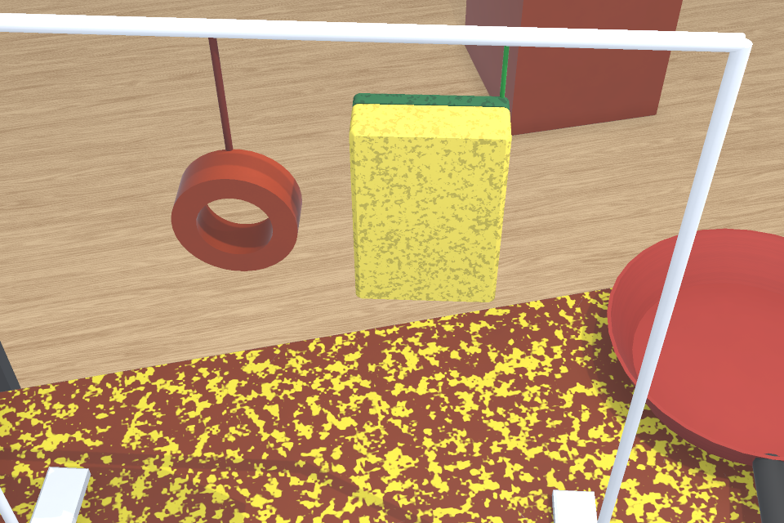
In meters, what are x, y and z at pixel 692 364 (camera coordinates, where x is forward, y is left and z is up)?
(0.811, -0.247, -0.084)

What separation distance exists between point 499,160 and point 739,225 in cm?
194.0

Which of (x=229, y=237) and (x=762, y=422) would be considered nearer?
(x=229, y=237)

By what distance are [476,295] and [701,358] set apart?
1.480 ft

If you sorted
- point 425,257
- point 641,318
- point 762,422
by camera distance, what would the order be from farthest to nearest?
point 641,318, point 762,422, point 425,257

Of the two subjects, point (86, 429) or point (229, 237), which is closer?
point (229, 237)

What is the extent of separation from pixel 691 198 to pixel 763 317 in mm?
483

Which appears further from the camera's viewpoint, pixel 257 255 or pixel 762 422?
pixel 762 422

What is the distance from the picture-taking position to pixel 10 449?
2.494 ft

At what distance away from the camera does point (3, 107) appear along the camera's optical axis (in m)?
2.48

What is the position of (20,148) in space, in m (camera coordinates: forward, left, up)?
(2.370, 0.892, 0.272)

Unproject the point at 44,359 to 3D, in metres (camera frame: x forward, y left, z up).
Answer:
(1.912, 0.674, -0.189)

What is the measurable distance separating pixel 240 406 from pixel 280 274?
129.2 centimetres

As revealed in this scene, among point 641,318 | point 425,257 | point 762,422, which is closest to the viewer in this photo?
point 425,257

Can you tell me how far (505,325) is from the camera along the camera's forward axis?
0.85 meters

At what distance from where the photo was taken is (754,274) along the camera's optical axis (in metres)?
0.87

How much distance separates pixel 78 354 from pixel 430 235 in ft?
5.42

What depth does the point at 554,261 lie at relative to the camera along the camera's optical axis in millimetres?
2097

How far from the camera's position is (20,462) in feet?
2.47

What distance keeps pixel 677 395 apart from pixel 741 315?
11.2cm

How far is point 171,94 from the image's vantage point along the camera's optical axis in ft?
8.28

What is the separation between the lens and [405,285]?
1.392ft

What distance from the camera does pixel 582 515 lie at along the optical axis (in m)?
0.71
